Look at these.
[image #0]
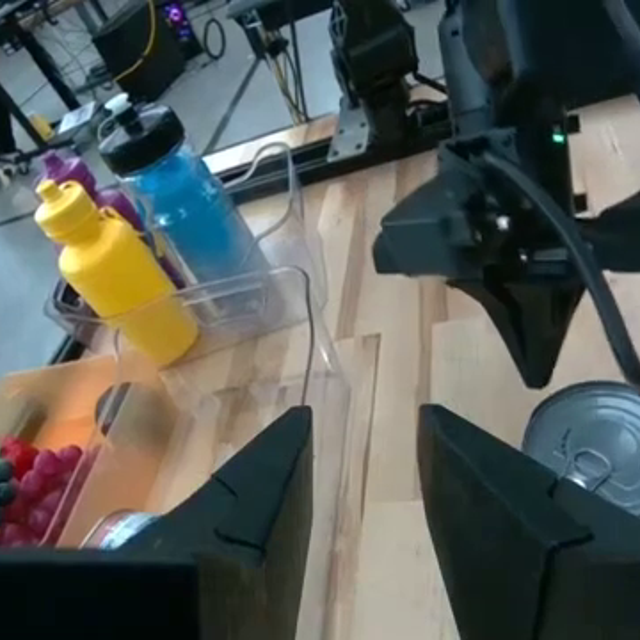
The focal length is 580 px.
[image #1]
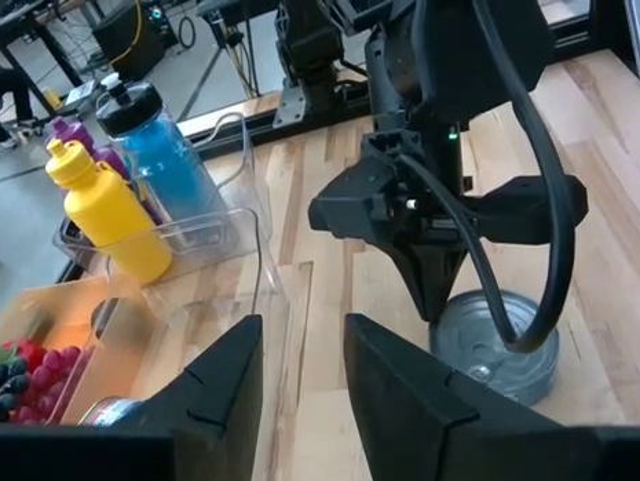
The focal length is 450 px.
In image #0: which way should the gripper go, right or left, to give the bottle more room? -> right
